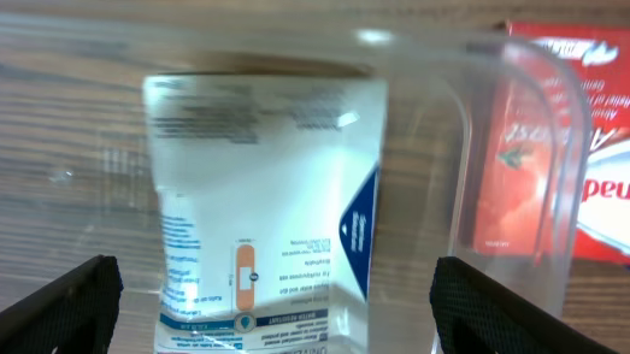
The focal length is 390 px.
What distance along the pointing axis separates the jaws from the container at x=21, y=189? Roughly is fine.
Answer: Approx. 0.09 m.
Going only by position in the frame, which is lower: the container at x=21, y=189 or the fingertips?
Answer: In the frame, the fingertips appear lower than the container at x=21, y=189.
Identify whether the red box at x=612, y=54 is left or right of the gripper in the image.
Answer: Going by the photo, right.
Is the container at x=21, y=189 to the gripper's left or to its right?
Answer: Left, that's it.
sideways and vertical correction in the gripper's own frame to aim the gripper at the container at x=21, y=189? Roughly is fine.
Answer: Go 0.12 m left and 0.03 m down.
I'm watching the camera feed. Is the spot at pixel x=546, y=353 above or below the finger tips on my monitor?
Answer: In the frame, the spot at pixel x=546, y=353 is below the finger tips.
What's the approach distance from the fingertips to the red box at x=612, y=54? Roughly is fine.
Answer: Around 0.07 m to go.
